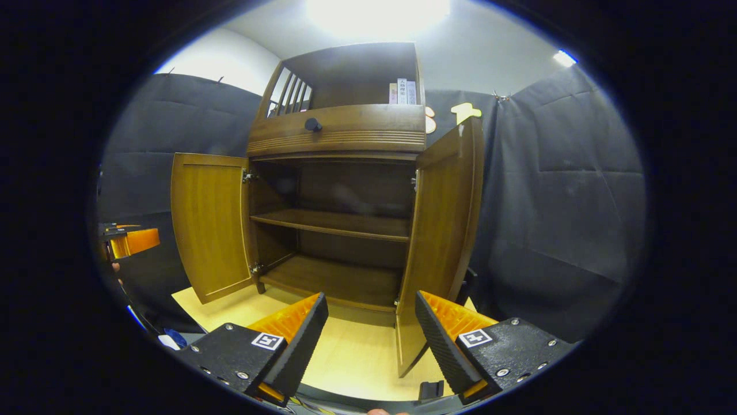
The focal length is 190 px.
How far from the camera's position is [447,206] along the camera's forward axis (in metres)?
0.240

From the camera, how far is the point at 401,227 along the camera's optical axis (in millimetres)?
570

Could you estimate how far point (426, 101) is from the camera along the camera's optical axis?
1004 millimetres

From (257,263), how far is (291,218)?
0.260m

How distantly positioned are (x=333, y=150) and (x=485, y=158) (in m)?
0.966

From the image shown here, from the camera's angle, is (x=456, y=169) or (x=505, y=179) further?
(x=505, y=179)

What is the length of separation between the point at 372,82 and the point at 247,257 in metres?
1.071

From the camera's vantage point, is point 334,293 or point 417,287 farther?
point 334,293

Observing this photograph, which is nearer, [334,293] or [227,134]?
[334,293]

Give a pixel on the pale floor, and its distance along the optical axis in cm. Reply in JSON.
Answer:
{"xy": [351, 351], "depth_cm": 36.2}

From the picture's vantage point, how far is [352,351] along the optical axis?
0.363 metres

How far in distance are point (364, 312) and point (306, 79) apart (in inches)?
49.19

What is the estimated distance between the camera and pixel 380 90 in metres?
0.738

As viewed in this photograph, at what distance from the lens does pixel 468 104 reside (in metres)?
0.924

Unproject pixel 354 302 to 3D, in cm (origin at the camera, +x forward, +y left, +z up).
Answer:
(51.5, 4.9, -32.3)

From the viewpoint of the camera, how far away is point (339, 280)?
0.652m

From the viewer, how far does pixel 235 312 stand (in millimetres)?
412

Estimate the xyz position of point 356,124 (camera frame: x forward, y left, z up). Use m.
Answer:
(0.420, 0.034, 0.251)
